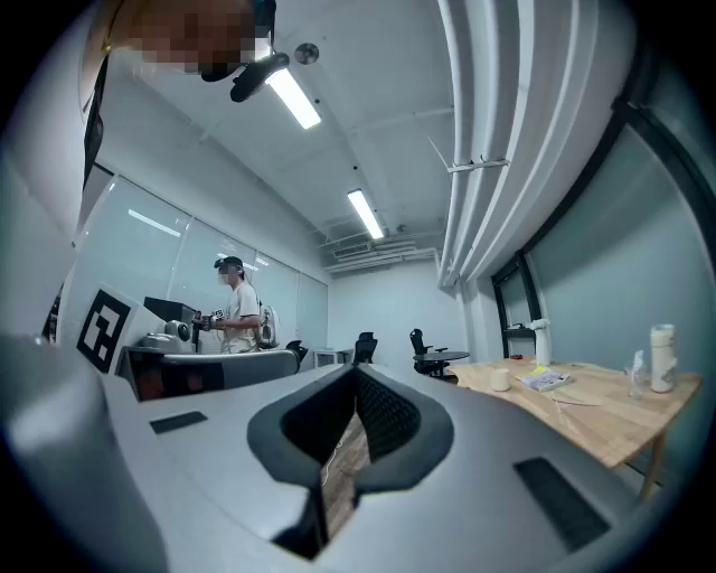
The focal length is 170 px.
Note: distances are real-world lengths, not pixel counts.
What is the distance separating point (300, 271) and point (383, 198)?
2.131 metres

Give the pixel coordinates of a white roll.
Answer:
(662, 359)

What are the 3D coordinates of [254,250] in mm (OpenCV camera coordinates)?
(-1654, -508, 2398)

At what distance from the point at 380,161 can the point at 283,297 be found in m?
2.687

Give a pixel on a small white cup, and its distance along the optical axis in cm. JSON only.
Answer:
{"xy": [499, 381], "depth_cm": 58.0}

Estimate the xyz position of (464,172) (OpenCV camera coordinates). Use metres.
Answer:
(0.678, -0.703, 0.869)

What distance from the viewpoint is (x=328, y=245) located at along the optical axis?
415.8 cm

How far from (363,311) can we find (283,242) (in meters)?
2.295

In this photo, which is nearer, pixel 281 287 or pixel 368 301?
pixel 281 287

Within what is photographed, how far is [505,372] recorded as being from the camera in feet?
1.894

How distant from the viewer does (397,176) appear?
7.447 ft

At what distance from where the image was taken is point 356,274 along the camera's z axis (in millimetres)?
4282

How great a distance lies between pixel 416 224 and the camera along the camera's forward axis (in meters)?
3.344

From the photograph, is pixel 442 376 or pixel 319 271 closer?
pixel 442 376

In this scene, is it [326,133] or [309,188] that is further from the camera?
[309,188]

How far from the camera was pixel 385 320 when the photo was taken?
3.689 m

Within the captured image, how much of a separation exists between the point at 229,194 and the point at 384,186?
238.8 centimetres

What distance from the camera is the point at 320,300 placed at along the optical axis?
12.935 ft

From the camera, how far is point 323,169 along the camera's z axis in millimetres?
2247
